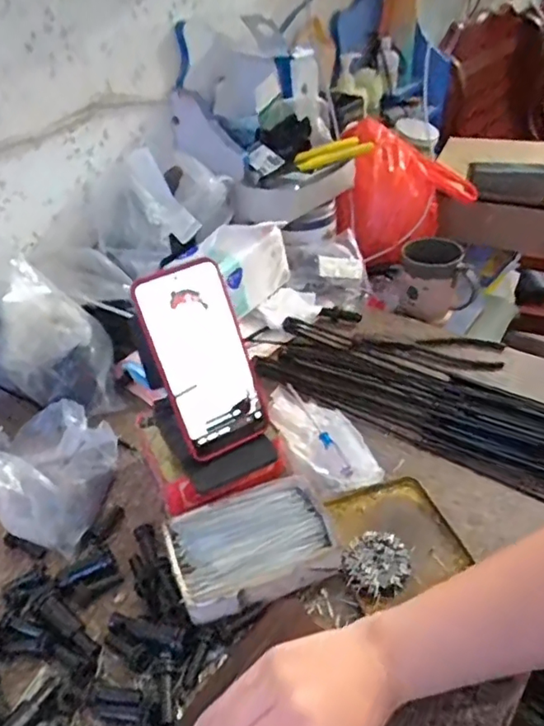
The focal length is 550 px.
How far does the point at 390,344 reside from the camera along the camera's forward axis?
2.258ft

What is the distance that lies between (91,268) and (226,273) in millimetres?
168

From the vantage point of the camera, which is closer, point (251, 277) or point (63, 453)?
point (63, 453)

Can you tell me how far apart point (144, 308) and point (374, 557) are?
0.276 meters

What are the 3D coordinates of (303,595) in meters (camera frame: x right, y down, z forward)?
(0.025, 0.185, 0.438)

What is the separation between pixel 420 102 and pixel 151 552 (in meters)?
1.017

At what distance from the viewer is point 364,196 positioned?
2.929ft

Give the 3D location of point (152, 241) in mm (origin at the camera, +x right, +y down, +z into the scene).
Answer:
(-148, -151, 683)

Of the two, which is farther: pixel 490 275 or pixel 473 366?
pixel 490 275

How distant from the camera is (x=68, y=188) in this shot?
28.52 inches

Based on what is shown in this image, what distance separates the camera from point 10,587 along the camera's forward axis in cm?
44.4

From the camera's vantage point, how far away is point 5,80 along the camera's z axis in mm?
610

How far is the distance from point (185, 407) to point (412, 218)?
60.7 centimetres

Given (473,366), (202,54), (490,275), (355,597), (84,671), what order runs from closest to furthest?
(84,671) → (355,597) → (473,366) → (202,54) → (490,275)

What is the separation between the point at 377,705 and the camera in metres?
0.311

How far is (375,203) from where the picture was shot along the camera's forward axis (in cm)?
90.1

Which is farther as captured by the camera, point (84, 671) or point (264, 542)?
point (264, 542)

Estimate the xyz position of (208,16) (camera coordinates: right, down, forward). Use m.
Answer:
(-0.094, -0.519, 0.823)

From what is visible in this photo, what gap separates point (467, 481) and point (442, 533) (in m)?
0.072

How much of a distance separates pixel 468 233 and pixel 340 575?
29.99 inches

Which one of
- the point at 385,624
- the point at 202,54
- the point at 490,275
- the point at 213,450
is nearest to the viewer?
the point at 385,624

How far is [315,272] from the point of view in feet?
2.546

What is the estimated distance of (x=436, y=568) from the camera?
1.477 feet
